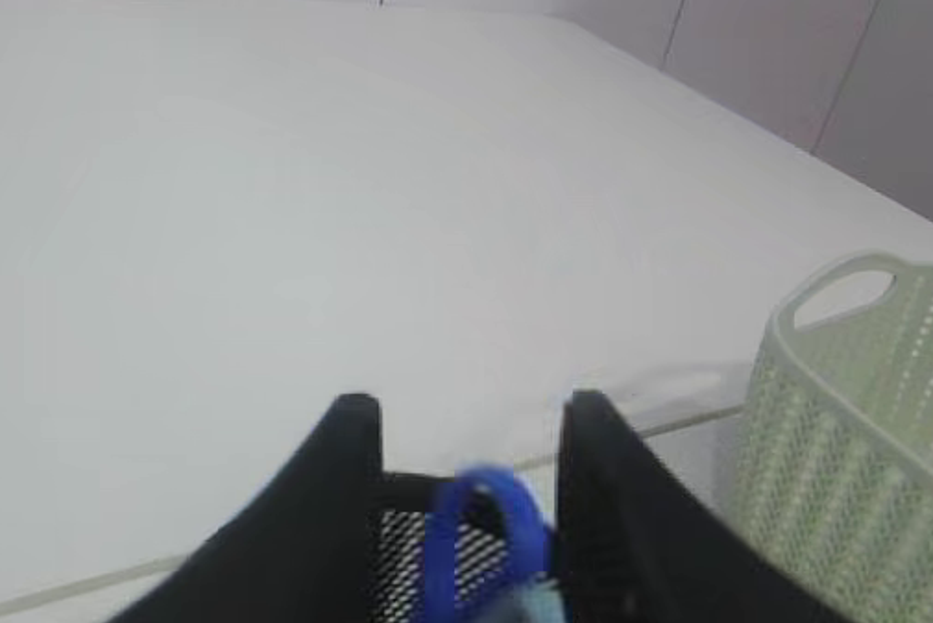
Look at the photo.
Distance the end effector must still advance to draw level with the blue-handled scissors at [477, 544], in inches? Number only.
1.9
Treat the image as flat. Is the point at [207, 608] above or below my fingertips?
below
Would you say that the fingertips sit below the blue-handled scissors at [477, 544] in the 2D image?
no
